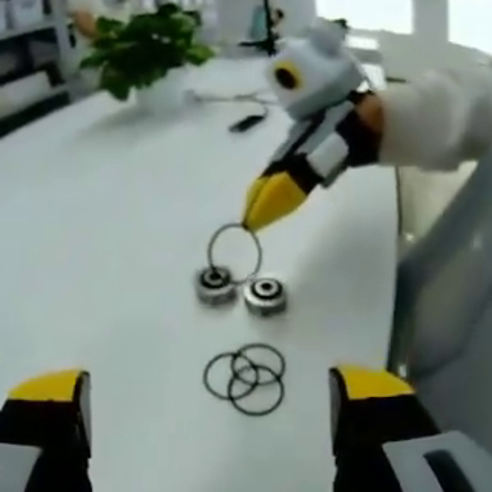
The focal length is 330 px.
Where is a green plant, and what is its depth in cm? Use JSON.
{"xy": [134, 52], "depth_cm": 72.4}
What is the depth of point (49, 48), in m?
2.475
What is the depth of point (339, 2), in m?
3.862
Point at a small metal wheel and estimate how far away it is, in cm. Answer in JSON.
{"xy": [264, 293], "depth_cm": 28.5}
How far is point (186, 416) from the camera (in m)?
0.215
